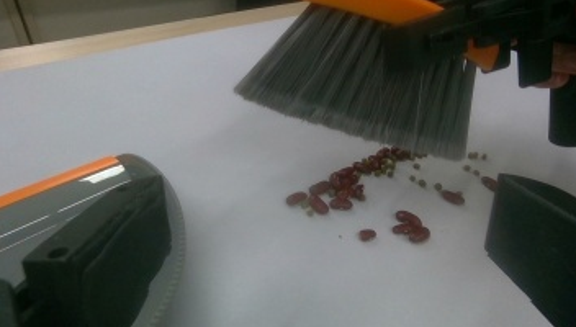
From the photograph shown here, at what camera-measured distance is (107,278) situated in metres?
0.065

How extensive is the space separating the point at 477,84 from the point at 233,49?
0.956ft

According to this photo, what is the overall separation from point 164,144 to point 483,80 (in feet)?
1.244

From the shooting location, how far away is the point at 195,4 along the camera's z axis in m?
1.566

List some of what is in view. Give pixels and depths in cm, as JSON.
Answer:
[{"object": "pan", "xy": [45, 216], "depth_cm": 19.6}]

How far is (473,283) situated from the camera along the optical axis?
0.199 meters

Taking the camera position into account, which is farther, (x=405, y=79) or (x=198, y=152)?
(x=198, y=152)

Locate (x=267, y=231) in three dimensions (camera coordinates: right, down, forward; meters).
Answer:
(-0.012, 0.041, 0.212)

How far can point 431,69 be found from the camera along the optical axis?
189 mm

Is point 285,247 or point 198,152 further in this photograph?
point 198,152

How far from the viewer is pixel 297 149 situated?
278 mm

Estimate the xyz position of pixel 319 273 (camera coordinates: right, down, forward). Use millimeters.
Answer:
(17, 60, 193)

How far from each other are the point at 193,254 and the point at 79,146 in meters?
0.127

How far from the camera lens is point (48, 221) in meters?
0.195

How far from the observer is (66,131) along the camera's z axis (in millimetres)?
262

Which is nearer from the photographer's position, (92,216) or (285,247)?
(92,216)

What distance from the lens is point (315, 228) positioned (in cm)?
21.8

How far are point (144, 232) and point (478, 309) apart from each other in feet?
0.603
